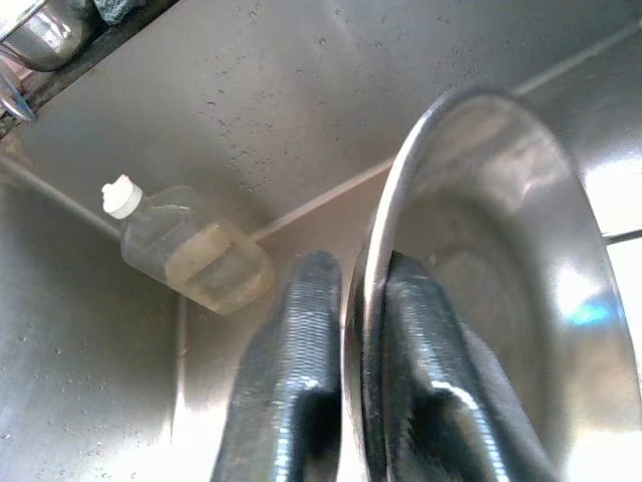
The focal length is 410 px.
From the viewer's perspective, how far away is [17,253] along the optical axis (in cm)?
29.9

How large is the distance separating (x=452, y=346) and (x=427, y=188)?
0.09m

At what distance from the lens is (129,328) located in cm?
36.1

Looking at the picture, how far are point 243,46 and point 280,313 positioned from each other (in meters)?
0.28

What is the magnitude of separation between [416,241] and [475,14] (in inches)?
9.94

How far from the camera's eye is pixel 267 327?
70mm

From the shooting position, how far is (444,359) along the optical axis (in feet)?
0.20

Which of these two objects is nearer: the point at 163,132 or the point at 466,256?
the point at 466,256

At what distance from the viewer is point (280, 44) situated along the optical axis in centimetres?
29.8

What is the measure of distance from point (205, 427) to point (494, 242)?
0.971ft

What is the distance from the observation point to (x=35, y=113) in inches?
11.79

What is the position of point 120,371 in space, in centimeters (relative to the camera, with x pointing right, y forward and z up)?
(-16.6, 33.4, -10.7)

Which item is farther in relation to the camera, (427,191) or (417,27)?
(417,27)

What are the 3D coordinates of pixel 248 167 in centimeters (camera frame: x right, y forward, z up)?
(-6.6, 37.1, 7.1)

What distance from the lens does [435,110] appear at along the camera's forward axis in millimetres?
106

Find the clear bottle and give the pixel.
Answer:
(191,256)

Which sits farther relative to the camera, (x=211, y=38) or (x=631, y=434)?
(x=211, y=38)

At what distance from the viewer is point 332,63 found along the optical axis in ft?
1.03
